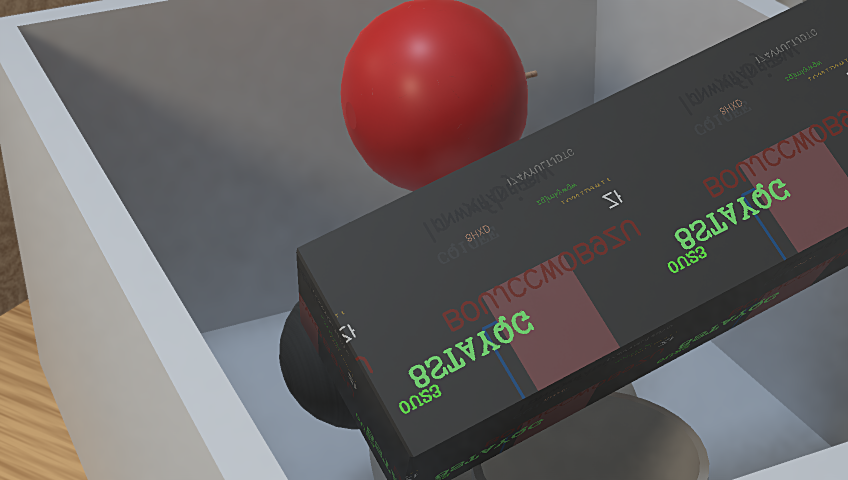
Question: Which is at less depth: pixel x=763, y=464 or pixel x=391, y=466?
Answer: Pixel x=391, y=466.

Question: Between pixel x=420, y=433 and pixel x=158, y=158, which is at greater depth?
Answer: Pixel x=158, y=158.

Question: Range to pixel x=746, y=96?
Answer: 46.7 centimeters.

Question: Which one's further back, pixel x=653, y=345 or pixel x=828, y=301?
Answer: Pixel x=828, y=301.

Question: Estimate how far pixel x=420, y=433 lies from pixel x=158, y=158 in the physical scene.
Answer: 28.8 centimeters.

